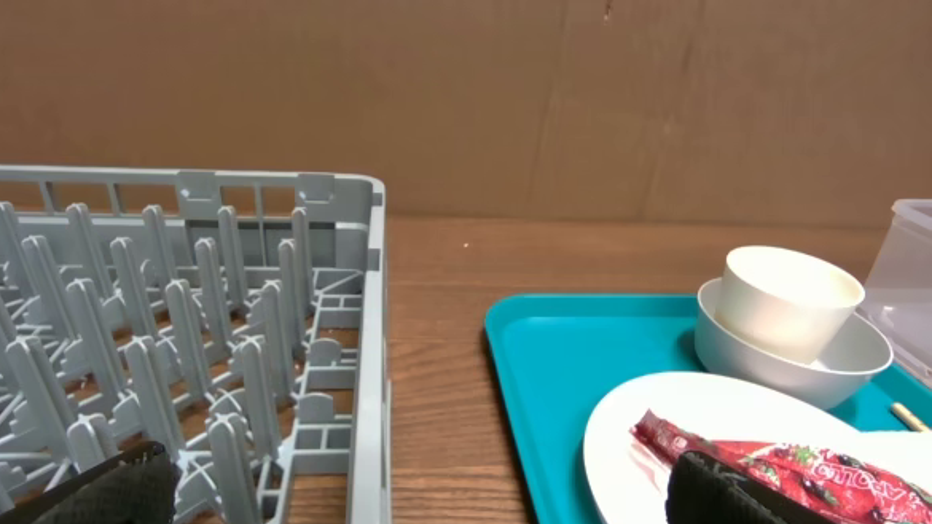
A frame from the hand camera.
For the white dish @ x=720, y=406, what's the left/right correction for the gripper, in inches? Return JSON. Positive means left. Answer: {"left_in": -7.5}
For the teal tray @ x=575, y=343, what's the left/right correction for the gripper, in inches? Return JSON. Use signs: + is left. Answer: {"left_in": -4.7}
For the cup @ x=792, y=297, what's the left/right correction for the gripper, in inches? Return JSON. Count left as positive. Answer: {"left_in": -9.4}
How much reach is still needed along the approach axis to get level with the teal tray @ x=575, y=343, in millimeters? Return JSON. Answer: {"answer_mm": 276}
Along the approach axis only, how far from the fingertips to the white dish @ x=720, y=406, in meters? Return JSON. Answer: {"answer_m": 0.190}
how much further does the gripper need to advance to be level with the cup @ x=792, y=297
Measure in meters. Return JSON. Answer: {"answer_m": 0.224}
